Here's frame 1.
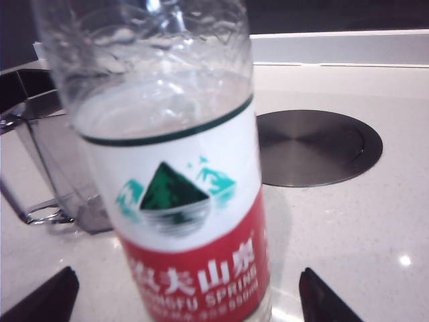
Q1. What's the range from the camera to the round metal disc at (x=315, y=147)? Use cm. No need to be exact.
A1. 31

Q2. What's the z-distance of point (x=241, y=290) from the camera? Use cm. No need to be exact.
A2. 11

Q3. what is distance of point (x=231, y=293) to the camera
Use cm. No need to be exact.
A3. 11

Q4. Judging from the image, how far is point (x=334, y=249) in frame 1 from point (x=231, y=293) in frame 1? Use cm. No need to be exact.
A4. 11

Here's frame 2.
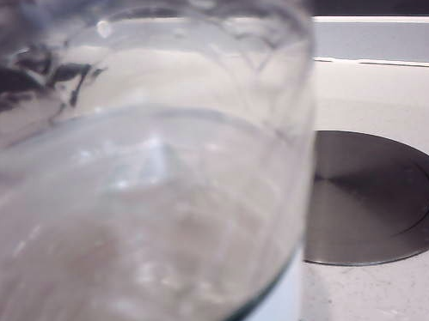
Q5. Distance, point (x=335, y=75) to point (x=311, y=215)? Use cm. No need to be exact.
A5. 29

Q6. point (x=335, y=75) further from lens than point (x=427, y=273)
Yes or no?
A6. yes

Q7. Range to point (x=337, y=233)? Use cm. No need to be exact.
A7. 23

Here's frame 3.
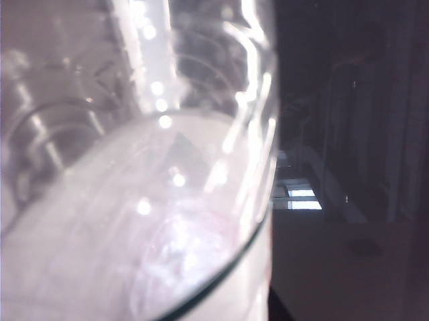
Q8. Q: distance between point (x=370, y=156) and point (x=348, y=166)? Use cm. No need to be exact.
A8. 3

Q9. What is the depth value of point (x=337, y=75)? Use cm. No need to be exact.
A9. 35

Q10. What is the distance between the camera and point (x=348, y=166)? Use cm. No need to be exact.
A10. 36

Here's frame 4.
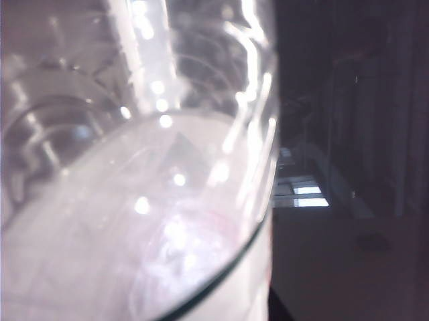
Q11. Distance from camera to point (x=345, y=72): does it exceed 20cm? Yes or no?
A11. yes

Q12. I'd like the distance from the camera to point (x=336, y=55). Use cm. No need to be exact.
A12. 38

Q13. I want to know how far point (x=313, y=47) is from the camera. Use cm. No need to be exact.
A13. 38

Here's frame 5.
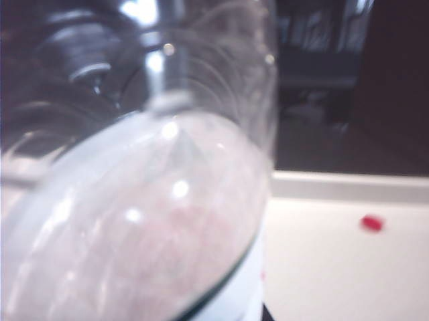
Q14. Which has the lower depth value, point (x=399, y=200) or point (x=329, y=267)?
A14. point (x=329, y=267)

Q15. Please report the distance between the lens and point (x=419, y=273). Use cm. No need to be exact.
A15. 41

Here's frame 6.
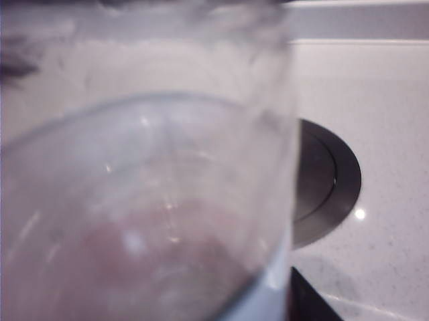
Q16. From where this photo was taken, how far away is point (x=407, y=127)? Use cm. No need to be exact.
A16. 26

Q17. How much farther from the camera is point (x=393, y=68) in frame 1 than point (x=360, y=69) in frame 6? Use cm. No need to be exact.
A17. 14

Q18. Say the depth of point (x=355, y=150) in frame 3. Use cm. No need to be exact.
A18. 36

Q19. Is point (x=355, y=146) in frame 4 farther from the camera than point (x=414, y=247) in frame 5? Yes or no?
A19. no

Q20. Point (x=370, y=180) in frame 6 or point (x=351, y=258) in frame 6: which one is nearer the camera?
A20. point (x=351, y=258) in frame 6

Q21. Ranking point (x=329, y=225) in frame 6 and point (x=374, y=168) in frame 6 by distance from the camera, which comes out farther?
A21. point (x=374, y=168) in frame 6

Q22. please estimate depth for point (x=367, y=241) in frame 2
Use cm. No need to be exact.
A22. 22

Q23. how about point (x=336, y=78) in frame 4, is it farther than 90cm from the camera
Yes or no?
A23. no

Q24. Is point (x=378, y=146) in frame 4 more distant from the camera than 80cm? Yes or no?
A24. no

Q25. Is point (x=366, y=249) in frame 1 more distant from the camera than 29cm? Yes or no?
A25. no

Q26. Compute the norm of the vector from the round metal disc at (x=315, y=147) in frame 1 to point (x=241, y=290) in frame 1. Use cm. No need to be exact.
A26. 23

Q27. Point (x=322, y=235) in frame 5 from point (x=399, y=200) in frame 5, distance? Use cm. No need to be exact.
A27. 20

